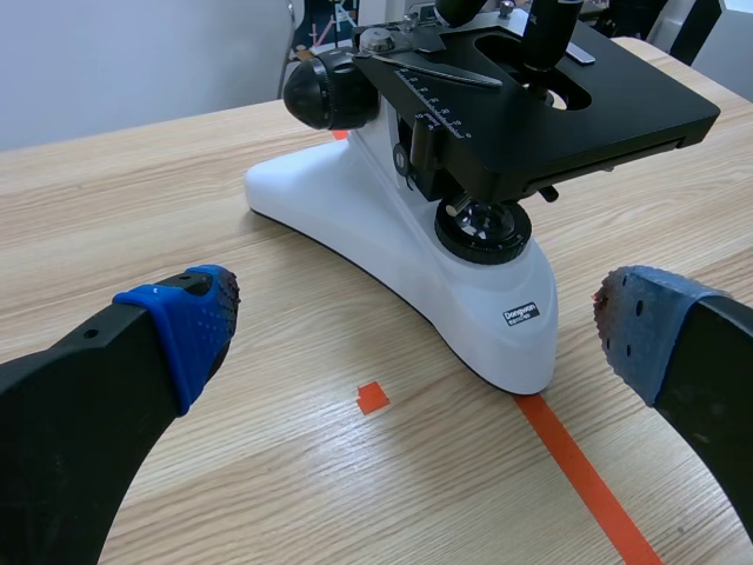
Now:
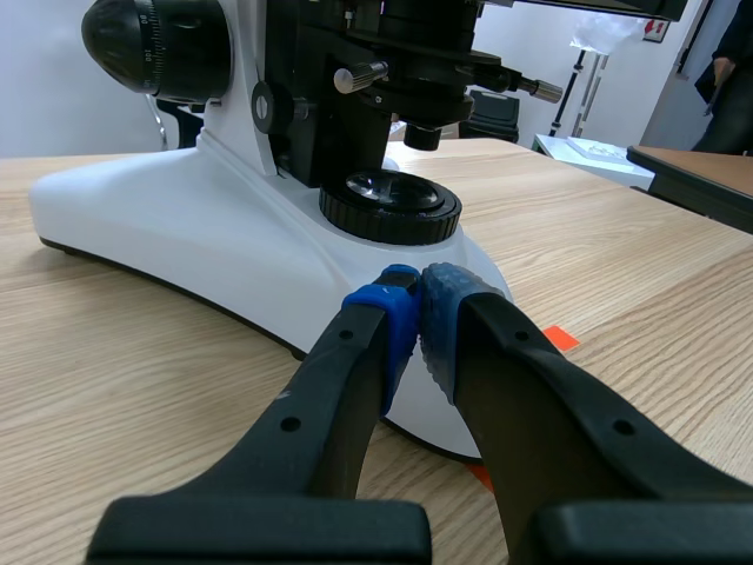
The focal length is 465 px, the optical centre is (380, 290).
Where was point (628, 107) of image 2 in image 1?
out of view
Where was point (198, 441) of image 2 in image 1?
[358, 361]
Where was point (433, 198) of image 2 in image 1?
[512, 227]
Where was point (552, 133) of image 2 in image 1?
out of view
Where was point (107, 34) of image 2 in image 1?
[302, 105]
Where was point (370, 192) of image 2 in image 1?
[468, 225]
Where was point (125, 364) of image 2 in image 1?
[314, 307]
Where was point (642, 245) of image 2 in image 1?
[736, 199]
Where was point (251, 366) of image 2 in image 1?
[385, 313]
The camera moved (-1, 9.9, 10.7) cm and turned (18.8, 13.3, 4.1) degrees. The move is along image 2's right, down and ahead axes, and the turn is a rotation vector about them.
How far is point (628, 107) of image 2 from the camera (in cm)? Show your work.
Same point in image 1: out of view, so can't triangulate
Estimated depth ≈ 238.0 cm
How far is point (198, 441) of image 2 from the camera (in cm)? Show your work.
Same point in image 1: (358, 361)
Lens distortion: small
Without the rotation = (358, 361) rotated by (-18.8, -13.3, -4.1) degrees = (248, 545)
Shift in y = 545 - 441 = 104 px
Pixels from centre = 545 - 290 = 255 px
Depth = (focal length × move down - pixels from centre × move ahead) / shift = (465 × 9.9 - 255 × 10.7) / 104 = (4603.5 - 2728.5) / 104 = 1875 / 104 = 18.0 cm
